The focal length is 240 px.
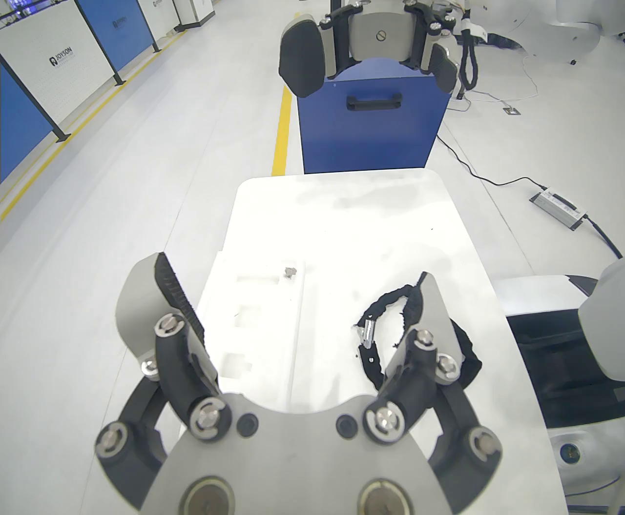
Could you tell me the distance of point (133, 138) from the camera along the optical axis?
7.340 ft

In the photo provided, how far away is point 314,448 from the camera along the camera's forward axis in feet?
0.179

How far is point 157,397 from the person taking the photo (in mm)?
79

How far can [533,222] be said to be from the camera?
1277mm

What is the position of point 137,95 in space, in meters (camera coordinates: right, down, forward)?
(-2.093, -2.155, 2.852)

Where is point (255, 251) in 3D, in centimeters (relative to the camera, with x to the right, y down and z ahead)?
(-10.8, -2.5, 57.7)

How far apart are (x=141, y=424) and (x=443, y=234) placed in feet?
2.082

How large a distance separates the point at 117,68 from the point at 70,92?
40.67 inches

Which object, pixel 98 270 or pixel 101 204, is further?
pixel 101 204

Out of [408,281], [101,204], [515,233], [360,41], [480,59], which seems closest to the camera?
[360,41]

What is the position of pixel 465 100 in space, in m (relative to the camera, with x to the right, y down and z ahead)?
(1.526, -1.483, 2.023)

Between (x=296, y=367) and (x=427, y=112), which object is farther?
(x=427, y=112)

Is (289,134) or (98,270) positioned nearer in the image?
(98,270)

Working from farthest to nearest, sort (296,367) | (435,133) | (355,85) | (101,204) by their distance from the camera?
1. (101,204)
2. (435,133)
3. (355,85)
4. (296,367)

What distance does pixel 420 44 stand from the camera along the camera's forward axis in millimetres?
184

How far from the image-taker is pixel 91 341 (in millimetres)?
1157

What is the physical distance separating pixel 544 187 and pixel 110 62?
5285 millimetres

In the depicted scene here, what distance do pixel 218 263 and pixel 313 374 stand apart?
33.5 cm

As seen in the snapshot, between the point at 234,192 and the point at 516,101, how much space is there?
8.755ft

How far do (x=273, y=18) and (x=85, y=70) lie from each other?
3395mm

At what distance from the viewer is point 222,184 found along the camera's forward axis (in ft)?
5.532

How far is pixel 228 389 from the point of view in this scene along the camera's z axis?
0.372 meters

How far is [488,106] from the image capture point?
195.1cm
